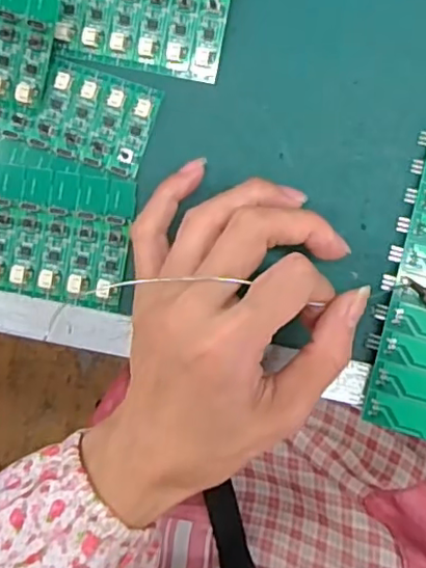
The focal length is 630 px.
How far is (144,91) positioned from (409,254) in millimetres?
148

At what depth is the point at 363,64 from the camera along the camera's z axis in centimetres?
29.2

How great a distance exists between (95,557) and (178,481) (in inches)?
1.79

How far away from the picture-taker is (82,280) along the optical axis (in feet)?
0.99

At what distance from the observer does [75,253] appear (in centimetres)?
30.2

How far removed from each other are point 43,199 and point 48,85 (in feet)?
0.18

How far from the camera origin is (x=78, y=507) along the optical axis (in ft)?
0.88

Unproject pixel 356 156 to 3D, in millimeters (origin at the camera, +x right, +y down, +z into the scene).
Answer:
(68, -61, 293)

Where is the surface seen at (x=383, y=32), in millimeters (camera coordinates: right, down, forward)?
(83, -122, 292)

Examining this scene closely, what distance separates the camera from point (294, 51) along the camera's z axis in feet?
0.96

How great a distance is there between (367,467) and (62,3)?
1.121 ft

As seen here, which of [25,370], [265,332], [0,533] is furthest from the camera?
[25,370]

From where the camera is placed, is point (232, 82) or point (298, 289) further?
point (232, 82)

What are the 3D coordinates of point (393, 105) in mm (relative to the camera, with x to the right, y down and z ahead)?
(86, -86, 292)

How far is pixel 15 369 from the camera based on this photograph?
1111 millimetres

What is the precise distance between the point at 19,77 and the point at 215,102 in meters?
0.10

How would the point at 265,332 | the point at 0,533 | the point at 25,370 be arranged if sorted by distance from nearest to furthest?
the point at 265,332 < the point at 0,533 < the point at 25,370

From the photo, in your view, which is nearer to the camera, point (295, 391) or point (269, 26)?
point (295, 391)

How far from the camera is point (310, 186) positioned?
0.29 meters

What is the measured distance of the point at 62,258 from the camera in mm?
303

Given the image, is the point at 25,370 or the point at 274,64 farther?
the point at 25,370

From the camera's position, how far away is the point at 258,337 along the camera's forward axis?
237 mm

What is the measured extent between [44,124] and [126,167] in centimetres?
4.6
